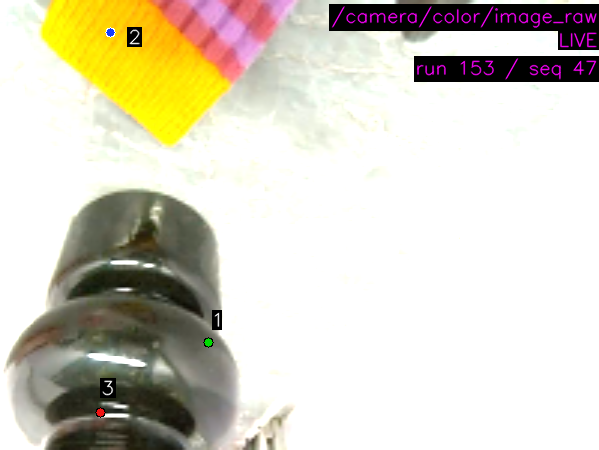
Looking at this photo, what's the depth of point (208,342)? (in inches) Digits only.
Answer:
6.7
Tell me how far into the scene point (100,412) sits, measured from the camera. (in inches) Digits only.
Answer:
5.7
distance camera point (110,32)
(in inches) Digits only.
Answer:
6.4
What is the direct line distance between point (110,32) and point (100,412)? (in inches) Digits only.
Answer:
5.5
